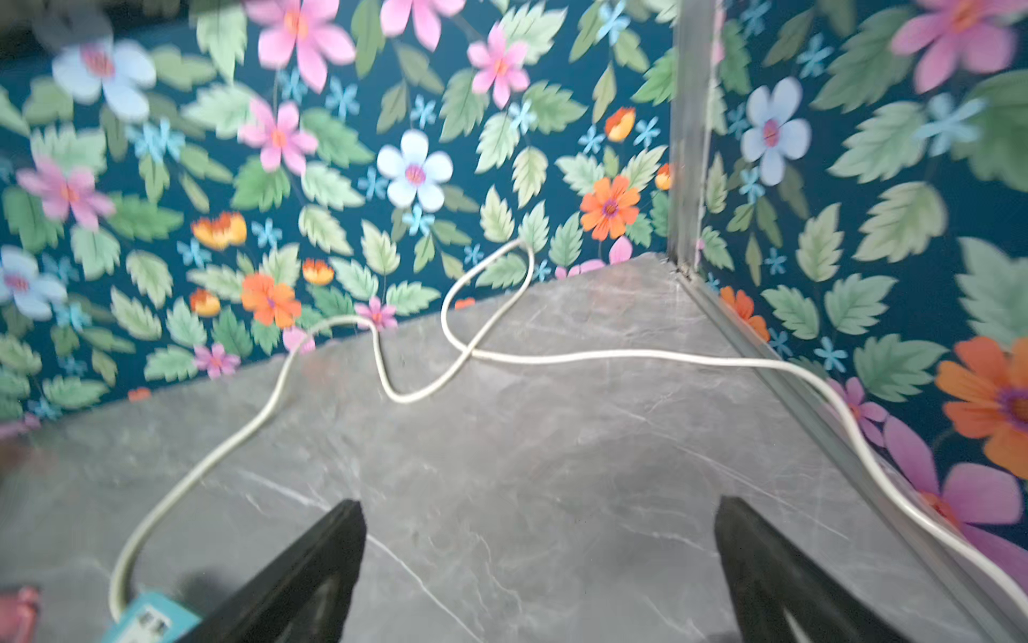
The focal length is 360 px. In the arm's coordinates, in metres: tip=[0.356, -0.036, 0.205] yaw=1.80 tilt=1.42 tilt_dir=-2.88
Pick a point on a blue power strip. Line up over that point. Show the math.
Blue power strip: pixel (155, 621)
Where the gripper would land: below the image
Gap right in the image ≈ -0.304 m
Gap up in the image ≈ 0.039 m
Image right, in the arm's axes = (cos(yaw), sin(yaw)) = (cos(1.80), sin(1.80)) = (-0.227, 0.974)
Image up, in the arm's axes = (-sin(yaw), cos(yaw)) = (-0.974, -0.227)
Move = gap right × image right + gap up × image up = -0.304 × (-0.227, 0.974) + 0.039 × (-0.974, -0.227) = (0.031, -0.305) m
Goal = tip + move = (0.356, -0.036) + (0.031, -0.305) = (0.387, -0.341) m
Length of the move = √(0.031² + (-0.305)²) = 0.307 m
Lined up to begin with (within 0.02 m)? 0.307 ≥ 0.02, so no
